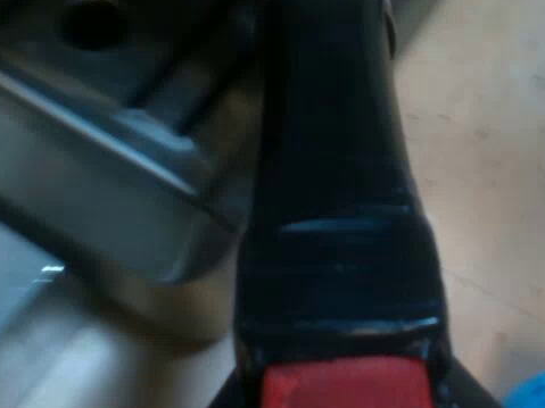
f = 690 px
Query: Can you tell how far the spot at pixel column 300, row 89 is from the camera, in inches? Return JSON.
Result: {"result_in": 4.3}
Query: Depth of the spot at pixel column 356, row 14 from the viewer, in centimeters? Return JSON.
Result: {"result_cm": 11.6}
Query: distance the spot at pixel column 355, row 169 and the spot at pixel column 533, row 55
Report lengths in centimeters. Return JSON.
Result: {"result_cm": 21.7}
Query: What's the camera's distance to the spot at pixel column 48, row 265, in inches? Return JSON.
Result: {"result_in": 7.0}
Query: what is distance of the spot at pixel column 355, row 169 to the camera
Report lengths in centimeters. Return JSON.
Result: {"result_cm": 9.8}
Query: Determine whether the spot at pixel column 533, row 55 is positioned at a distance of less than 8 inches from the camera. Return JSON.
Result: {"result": false}
